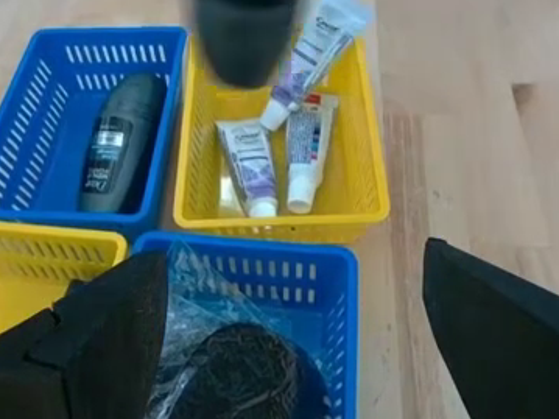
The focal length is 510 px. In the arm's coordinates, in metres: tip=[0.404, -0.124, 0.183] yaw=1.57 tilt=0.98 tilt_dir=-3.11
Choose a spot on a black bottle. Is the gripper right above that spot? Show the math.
Black bottle: at (117, 136)
Spot straight below the gripper: (283, 397)
Offset right in the image ≈ -0.100 m
Offset up in the image ≈ 0.160 m
Image right, in the arm's axes = (cos(yaw), sin(yaw)) = (cos(1.57), sin(1.57)) = (0.001, 1.000)
Image up, in the arm's axes = (-sin(yaw), cos(yaw)) = (-1.000, 0.001)
Move = offset right * image right + offset up * image up = -0.100 * (0.001, 1.000) + 0.160 * (-1.000, 0.001) = (-0.160, -0.100) m
Goal = tip + move = (0.404, -0.124) + (-0.160, -0.100) = (0.244, -0.224) m
Distance to move = sqrt((-0.160)^2 + (-0.100)^2) = 0.189 m
Lined up (within 0.02 m)? 0.189 >= 0.02, so no
